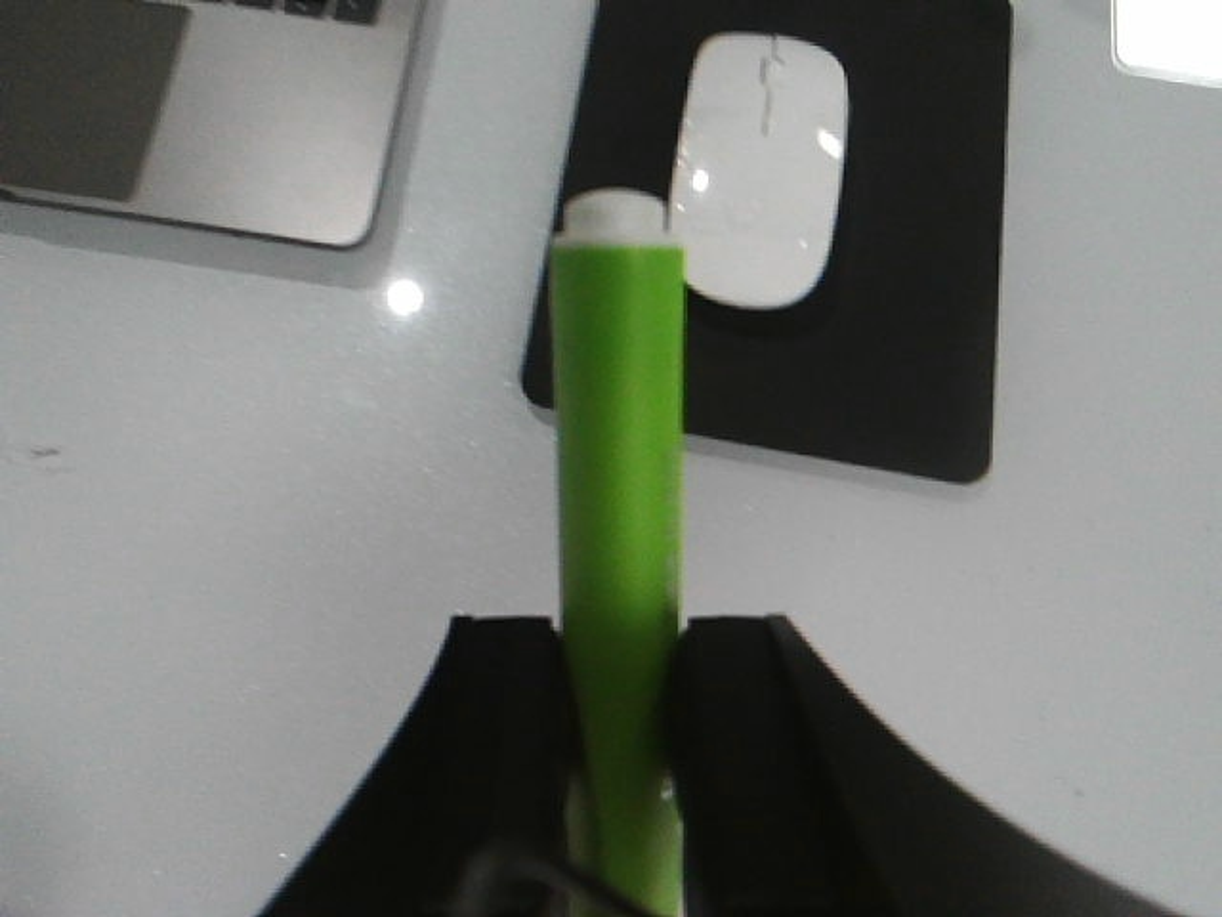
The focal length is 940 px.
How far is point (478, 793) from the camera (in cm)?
8.3
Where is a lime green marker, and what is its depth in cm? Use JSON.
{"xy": [617, 266], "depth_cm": 9.5}
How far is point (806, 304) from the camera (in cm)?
33.7
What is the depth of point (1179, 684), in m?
0.30
